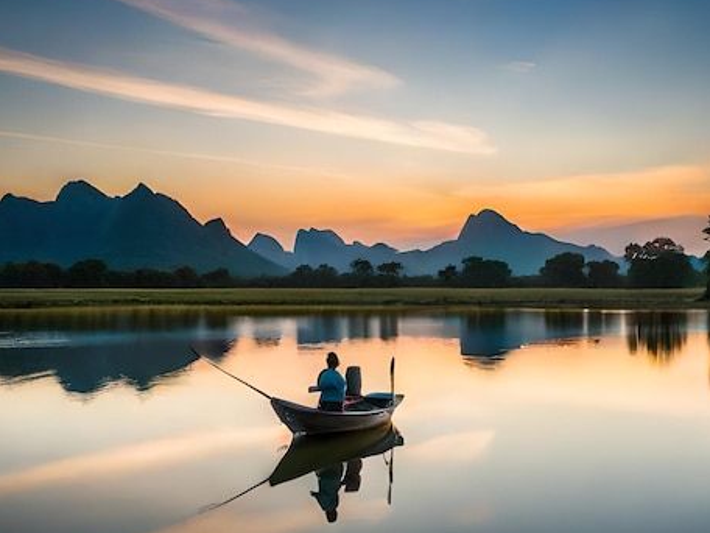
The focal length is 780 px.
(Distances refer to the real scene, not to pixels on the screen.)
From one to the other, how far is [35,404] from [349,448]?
28.0 feet

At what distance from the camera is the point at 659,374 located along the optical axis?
24433 mm

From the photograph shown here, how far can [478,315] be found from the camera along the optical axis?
196ft

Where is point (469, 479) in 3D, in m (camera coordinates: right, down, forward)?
(1.74, 3.24, 11.96)

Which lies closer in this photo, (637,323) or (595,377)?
(595,377)

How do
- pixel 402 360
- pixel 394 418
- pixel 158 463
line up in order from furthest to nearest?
pixel 402 360
pixel 394 418
pixel 158 463

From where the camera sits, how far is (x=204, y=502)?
10676 millimetres

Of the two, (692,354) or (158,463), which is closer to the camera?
(158,463)

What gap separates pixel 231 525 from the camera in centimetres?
964

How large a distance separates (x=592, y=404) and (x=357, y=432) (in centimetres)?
701

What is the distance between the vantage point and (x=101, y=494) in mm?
11116

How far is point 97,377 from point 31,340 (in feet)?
44.6

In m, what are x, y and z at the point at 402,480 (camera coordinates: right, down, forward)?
(0.72, 3.25, 11.93)

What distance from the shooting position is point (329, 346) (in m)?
34.0

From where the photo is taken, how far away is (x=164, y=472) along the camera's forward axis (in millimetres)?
12378

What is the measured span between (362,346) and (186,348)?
744cm

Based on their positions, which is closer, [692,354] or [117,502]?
[117,502]

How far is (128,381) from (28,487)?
35.9ft

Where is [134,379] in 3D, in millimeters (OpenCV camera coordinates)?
(-6365, 3263, 22698)

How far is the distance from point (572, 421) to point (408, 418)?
3514mm

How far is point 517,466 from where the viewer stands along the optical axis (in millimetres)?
12767

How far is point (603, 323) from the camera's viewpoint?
49.7 meters

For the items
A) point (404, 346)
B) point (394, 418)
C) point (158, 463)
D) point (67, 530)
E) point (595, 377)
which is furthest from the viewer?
point (404, 346)
